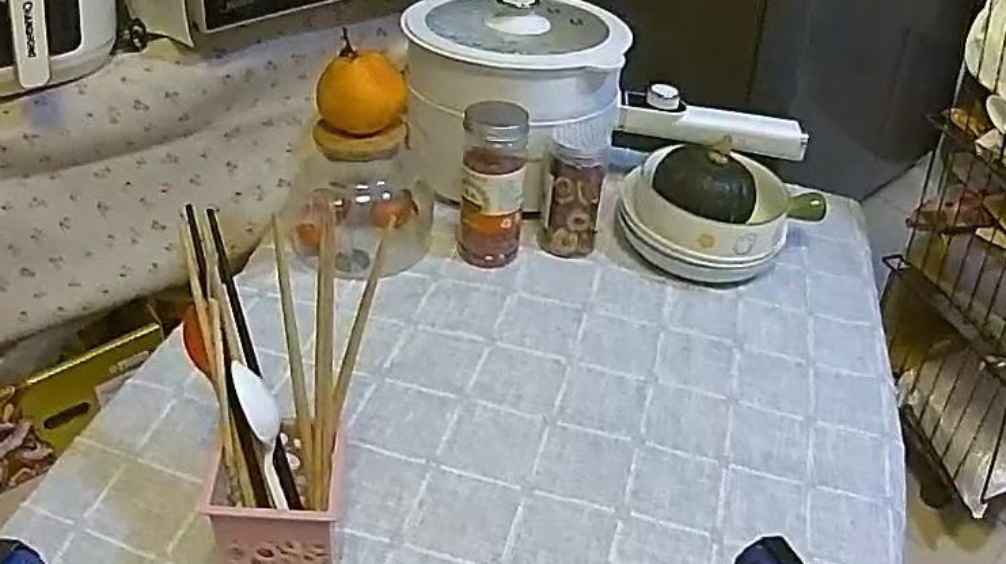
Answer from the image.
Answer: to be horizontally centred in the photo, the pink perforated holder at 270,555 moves right.
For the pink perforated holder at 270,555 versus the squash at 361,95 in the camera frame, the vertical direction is down.
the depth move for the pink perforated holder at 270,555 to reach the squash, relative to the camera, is farther
